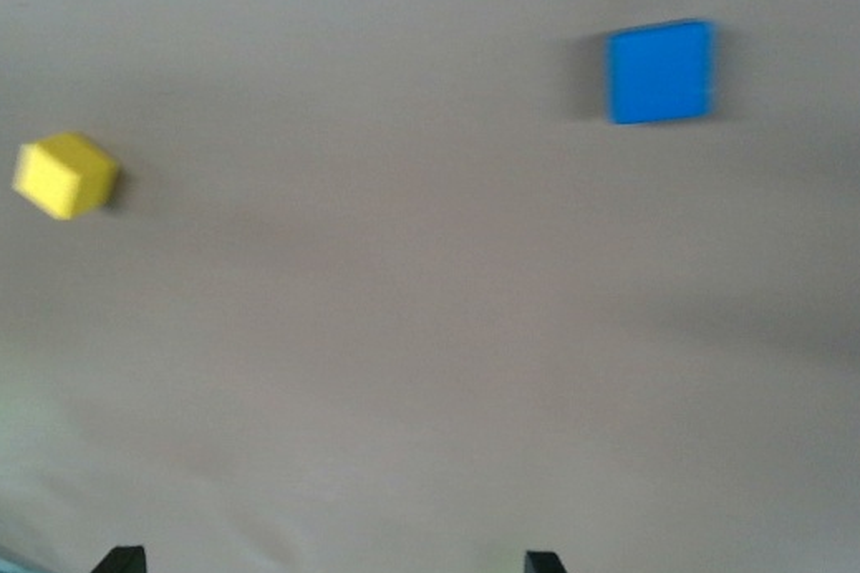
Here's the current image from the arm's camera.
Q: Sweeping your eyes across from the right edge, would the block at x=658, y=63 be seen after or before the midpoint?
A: Before.
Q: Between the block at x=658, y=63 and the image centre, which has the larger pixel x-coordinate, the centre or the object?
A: The object.
